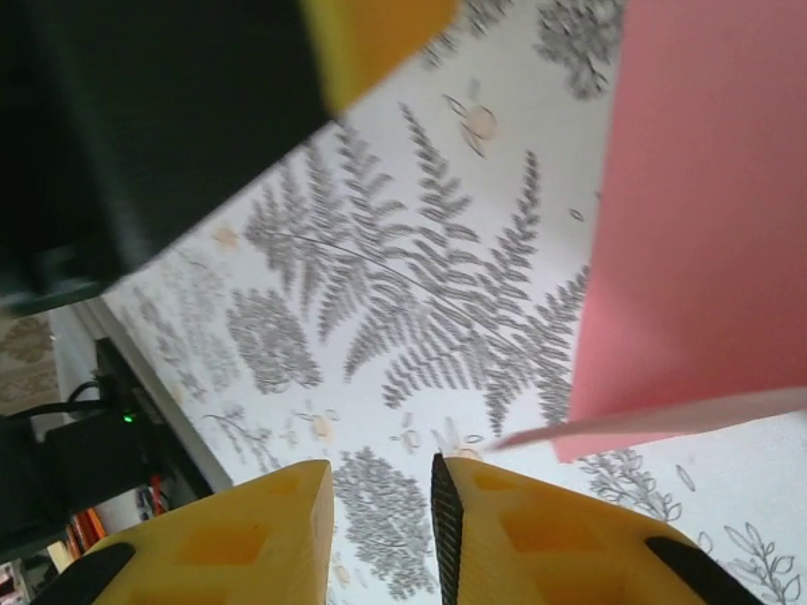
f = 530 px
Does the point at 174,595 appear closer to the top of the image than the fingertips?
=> No
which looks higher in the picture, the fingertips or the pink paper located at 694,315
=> The pink paper located at 694,315
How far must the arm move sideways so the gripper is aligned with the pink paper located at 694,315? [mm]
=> 63 millimeters to the right
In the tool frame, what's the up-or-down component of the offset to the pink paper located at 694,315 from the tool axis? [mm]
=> 21 millimeters up
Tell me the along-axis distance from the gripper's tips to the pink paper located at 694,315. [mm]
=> Around 23 millimeters
